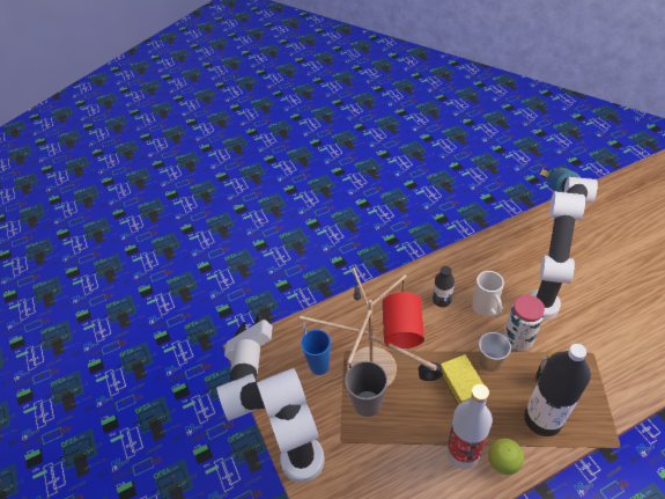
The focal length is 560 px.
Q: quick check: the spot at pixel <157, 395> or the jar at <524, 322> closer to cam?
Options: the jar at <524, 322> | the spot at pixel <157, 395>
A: the jar at <524, 322>
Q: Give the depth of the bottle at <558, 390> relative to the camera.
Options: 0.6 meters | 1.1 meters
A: 1.1 meters
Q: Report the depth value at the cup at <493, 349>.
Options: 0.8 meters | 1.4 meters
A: 1.4 meters
